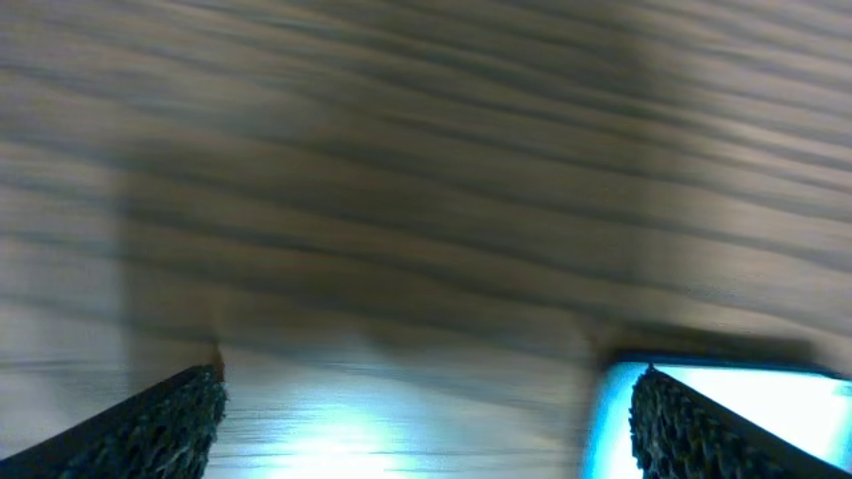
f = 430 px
Report the horizontal and vertical correction that brings the gripper in line with the phone @ <791, 398>.
Answer:
10cm right and 2cm down
What's the depth of the phone @ <791, 398> in this frame?
Answer:
11cm
